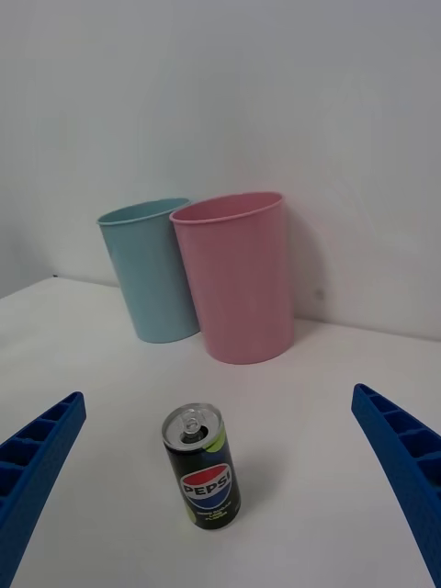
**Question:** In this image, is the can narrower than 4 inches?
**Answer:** yes

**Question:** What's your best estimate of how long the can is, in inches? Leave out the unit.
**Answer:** 4.4

